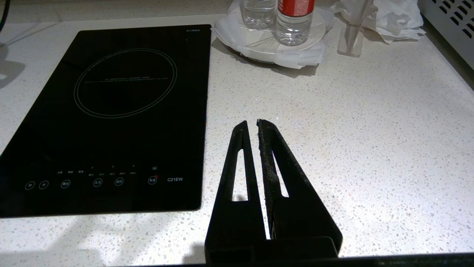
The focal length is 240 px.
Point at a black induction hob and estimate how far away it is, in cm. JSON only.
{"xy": [102, 155], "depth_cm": 35.8}
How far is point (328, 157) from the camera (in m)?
0.351
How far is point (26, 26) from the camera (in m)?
0.579
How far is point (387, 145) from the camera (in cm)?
36.0
